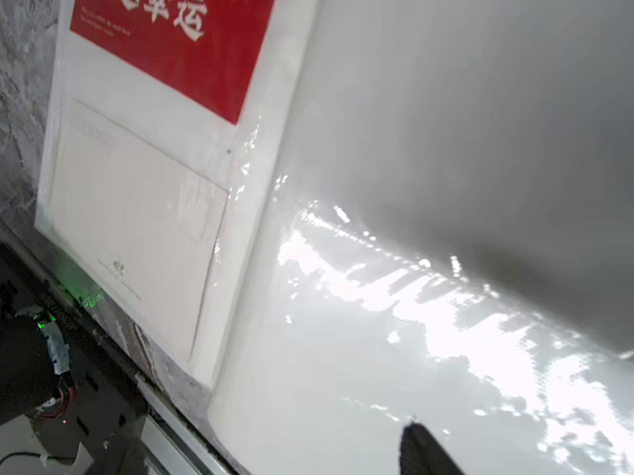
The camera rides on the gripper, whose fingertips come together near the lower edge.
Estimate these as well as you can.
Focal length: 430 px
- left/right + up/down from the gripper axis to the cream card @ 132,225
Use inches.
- Left: 3.3 in, then down: 1.2 in.
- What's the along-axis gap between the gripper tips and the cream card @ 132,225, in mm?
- 154 mm.
